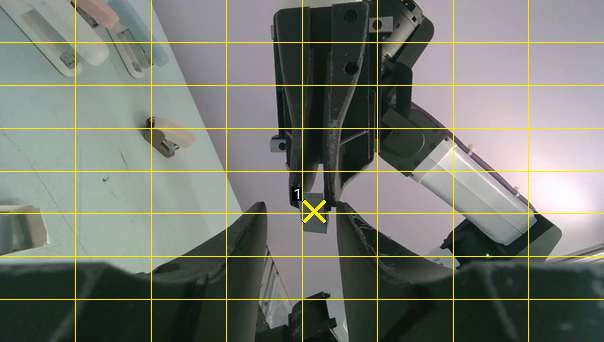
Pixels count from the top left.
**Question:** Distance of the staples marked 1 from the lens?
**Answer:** Approx. 14.1 cm

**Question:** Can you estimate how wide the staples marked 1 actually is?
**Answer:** Approx. 1.2 cm

